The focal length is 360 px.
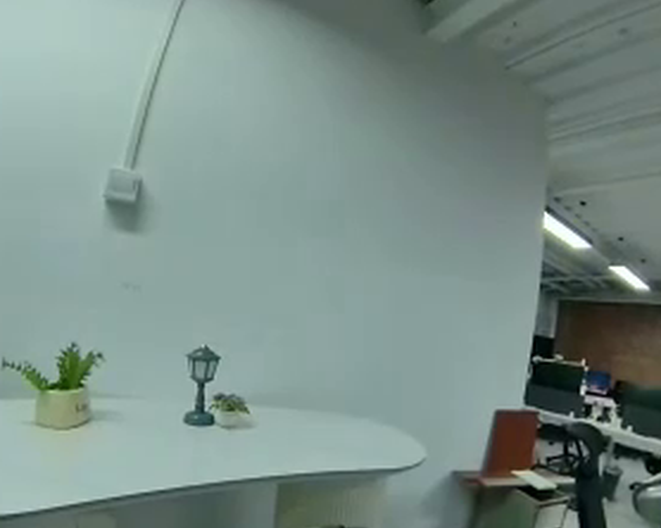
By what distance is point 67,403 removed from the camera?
672 millimetres

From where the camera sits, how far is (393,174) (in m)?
1.55

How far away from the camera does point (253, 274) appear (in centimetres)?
122.4

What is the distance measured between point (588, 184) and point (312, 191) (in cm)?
315.2

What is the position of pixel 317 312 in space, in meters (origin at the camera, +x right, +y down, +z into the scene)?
(-0.049, 0.178, 1.314)

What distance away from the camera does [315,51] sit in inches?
56.68

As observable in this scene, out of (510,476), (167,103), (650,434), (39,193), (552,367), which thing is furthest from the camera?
(552,367)

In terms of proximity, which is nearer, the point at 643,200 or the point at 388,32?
the point at 388,32

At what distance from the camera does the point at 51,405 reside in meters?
0.65

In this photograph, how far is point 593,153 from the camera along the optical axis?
2.63 meters

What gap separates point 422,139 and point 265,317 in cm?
108.4

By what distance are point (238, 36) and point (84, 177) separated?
75.6 cm

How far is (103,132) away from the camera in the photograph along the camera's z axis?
3.423 ft

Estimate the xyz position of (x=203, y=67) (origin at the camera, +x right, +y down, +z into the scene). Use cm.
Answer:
(-44.2, -70.4, 122.1)

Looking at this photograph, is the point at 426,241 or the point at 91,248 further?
the point at 426,241

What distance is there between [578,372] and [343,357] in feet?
12.09

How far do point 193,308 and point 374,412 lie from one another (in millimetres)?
813

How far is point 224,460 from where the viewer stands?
25.83 inches

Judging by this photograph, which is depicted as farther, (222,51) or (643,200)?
(643,200)

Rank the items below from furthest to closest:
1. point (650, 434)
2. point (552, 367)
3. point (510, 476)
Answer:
point (552, 367) → point (650, 434) → point (510, 476)

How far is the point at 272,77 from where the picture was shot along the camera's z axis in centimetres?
134.0

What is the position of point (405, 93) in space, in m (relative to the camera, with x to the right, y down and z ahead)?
(0.333, -0.795, 1.634)

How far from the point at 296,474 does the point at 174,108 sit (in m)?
1.17
